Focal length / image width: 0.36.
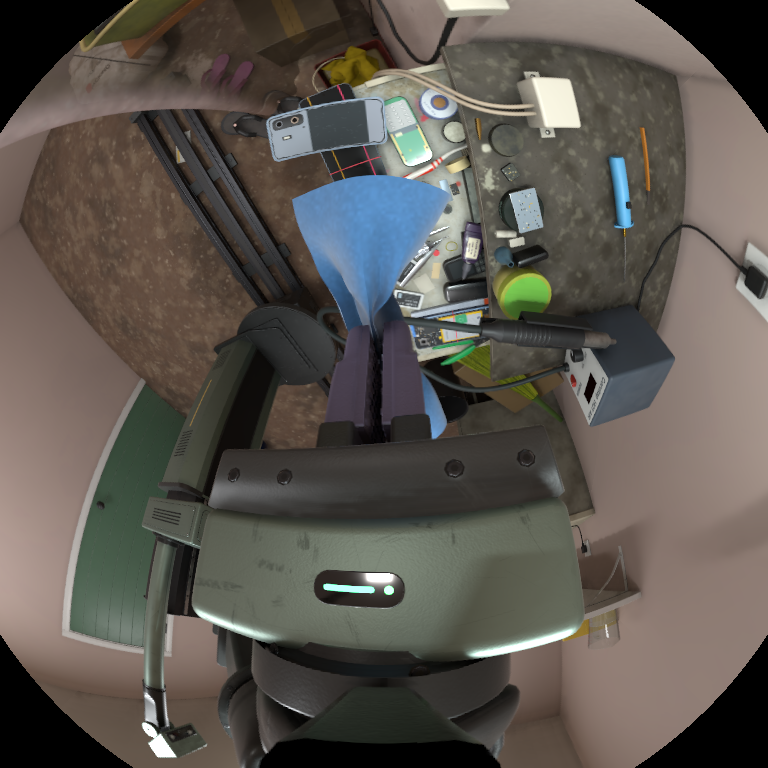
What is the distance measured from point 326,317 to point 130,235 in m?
1.139

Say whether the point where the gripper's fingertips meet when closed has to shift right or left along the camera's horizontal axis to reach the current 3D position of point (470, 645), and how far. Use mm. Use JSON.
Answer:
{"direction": "right", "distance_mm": 16}

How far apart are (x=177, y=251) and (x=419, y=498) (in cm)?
143.3

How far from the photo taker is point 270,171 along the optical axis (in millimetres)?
729

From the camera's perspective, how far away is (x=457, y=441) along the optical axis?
0.065 m

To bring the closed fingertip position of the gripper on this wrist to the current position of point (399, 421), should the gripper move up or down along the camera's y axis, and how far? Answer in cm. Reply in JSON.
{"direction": "down", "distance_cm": 2.5}

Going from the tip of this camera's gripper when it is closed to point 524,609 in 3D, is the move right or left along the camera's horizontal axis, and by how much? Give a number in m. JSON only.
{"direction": "right", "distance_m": 0.027}

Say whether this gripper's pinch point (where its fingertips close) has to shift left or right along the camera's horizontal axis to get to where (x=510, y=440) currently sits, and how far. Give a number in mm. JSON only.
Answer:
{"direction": "right", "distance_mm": 31}

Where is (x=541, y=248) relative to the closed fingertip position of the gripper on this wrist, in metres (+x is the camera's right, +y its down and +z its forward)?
(0.210, -0.167, 0.166)

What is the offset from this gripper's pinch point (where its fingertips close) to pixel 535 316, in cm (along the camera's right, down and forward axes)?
(18.5, -6.9, 16.6)

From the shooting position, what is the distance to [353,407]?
0.285 feet

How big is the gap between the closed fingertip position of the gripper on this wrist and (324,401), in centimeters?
165.3

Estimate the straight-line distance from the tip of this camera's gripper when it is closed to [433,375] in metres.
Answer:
0.419

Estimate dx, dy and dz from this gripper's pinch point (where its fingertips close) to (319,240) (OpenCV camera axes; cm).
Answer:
(-2.7, -4.4, -3.1)

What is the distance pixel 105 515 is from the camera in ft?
3.303

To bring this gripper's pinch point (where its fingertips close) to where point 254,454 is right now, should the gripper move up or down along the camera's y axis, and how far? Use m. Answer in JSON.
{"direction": "down", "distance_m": 0.035}

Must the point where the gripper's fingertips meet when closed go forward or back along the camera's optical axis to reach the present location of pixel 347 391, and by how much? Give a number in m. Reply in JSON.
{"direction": "back", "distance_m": 0.039}

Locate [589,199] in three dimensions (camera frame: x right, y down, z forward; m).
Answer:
(0.280, -0.251, 0.242)

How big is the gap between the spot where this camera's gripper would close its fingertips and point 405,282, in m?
0.355

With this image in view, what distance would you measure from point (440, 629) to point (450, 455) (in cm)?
4.0
